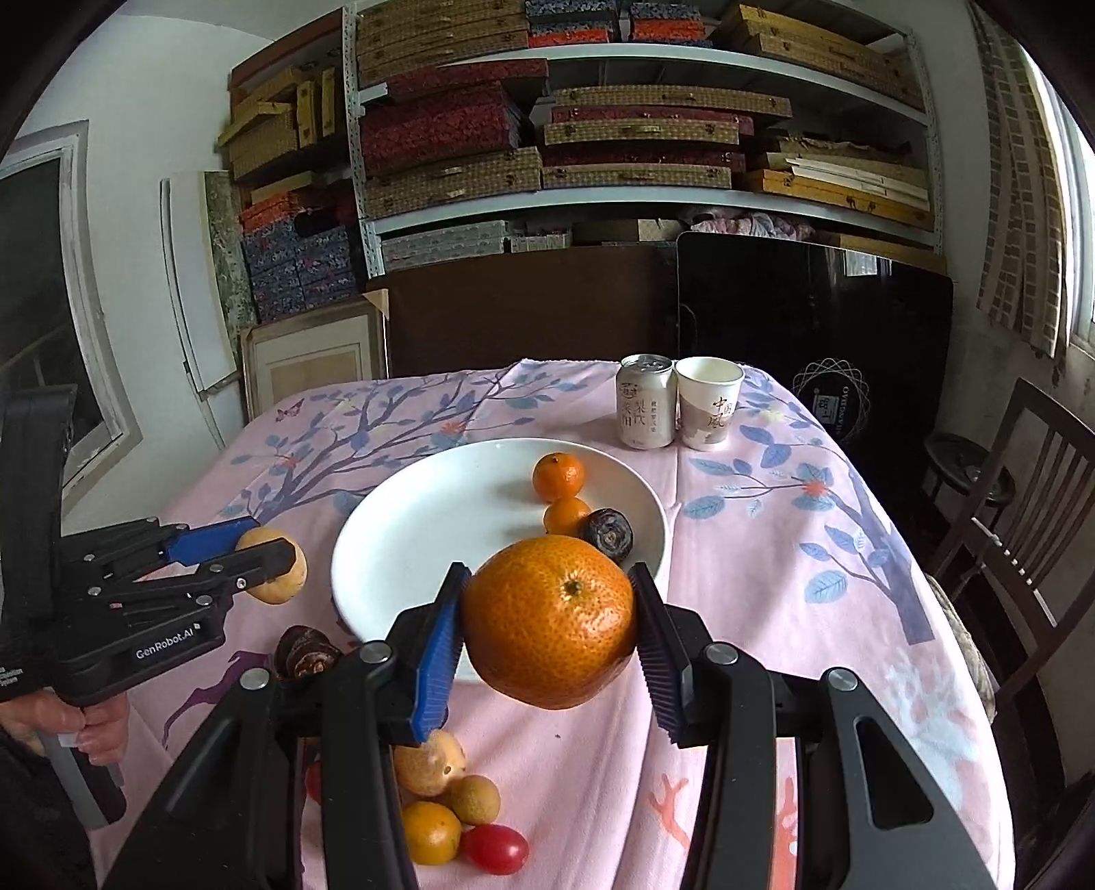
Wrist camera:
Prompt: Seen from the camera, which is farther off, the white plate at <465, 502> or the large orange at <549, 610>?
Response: white plate

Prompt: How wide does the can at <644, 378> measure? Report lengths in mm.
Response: 61

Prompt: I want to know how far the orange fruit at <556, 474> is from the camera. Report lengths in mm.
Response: 354

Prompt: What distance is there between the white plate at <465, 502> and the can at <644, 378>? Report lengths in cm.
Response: 20.9

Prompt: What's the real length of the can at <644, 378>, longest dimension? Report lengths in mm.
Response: 101

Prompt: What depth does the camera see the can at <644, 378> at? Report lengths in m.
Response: 0.403

